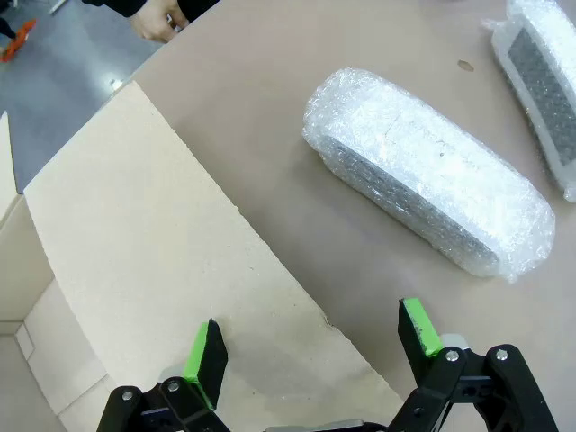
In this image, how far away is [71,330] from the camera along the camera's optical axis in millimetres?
284

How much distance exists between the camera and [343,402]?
0.427 feet

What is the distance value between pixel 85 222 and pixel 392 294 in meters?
0.22

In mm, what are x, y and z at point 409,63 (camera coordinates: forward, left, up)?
(251, -107, 138)

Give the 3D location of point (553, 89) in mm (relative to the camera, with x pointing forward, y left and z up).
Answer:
(170, -198, 97)

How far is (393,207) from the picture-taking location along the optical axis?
211 millimetres

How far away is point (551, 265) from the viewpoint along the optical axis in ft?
0.68

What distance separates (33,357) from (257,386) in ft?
1.16

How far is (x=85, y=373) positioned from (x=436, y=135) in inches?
15.03

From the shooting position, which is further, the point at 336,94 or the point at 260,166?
the point at 260,166

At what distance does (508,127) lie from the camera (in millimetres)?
228

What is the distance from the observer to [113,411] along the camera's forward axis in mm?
77

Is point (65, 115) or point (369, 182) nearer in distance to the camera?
point (369, 182)

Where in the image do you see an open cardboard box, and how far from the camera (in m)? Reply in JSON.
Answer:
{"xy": [118, 261], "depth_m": 0.160}

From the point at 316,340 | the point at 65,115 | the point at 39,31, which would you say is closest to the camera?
the point at 316,340

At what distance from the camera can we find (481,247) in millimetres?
157

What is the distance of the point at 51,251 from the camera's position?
0.17m

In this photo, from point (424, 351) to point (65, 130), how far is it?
1.82 meters
